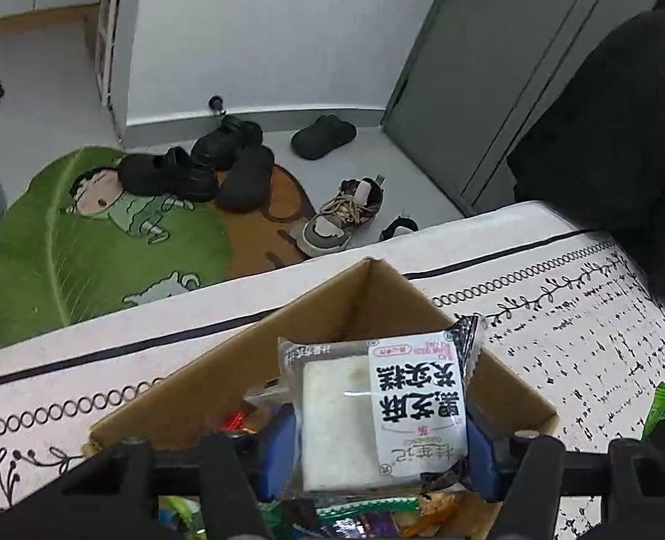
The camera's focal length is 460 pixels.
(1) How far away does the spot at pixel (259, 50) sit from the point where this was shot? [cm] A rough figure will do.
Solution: 112 centimetres
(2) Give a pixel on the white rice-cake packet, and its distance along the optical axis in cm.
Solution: (380, 411), 12 centimetres
